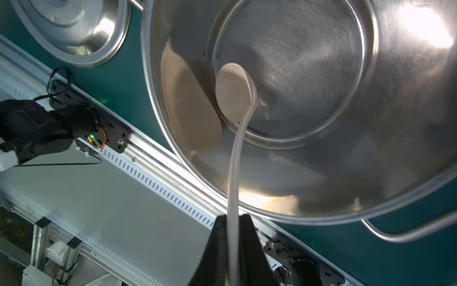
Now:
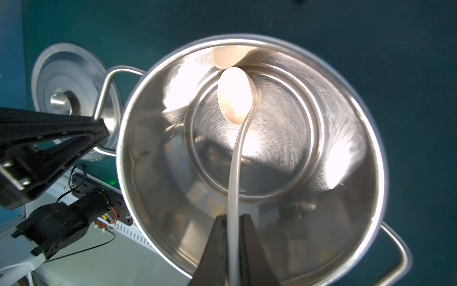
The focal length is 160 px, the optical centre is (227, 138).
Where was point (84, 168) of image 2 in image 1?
[68, 76]
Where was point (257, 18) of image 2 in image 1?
out of view
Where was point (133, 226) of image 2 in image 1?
[124, 155]
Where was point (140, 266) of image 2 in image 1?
[126, 198]
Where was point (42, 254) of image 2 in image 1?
[13, 152]
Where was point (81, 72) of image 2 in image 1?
out of view
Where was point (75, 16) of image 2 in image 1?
out of view
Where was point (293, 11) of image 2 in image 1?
out of view
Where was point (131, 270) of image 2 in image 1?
[115, 201]
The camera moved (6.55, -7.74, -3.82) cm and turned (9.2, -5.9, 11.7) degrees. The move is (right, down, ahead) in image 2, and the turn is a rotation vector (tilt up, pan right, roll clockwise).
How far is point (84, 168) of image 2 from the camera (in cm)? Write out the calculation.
Match in image 1: (68, 76)
Lens distortion: small, but non-square pixels can throw off triangulation
Estimated depth ≈ 43.1 cm
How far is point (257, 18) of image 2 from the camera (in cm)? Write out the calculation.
Match in image 1: out of view, so can't triangulate
Estimated depth ≈ 26.9 cm
